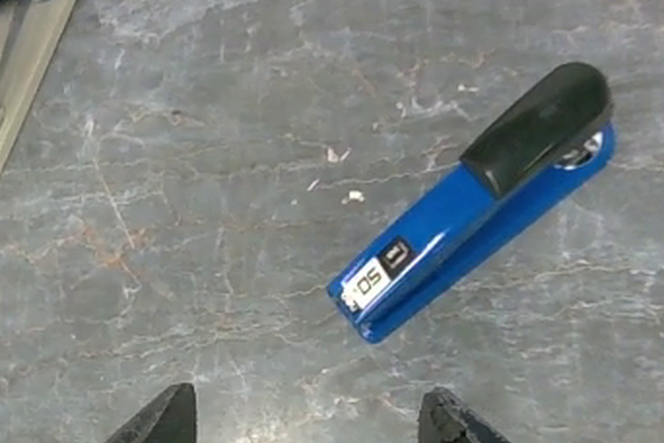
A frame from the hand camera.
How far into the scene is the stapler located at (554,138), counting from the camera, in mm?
Roughly 304 millimetres from the viewpoint.
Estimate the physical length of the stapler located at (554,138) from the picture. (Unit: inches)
Looks like 5.6 inches.
